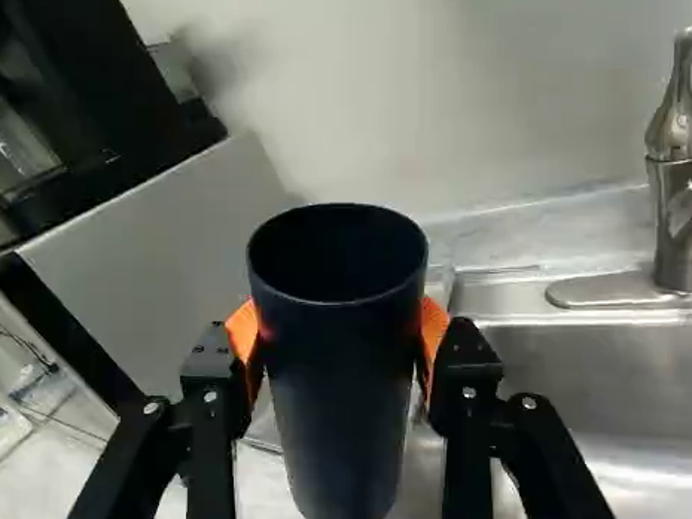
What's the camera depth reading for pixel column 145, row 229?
37.9 centimetres.
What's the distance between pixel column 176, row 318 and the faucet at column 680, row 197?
51.5 centimetres
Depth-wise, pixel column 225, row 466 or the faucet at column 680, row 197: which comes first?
Pixel column 225, row 466, I think.
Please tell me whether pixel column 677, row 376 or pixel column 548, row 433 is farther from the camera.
Probably pixel column 677, row 376.
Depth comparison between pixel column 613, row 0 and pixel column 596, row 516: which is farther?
Pixel column 613, row 0, it's more distant.
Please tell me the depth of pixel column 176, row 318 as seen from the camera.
Pixel column 176, row 318 sits about 40.3 centimetres away.
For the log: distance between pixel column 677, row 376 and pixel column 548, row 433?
approx 41.1 centimetres
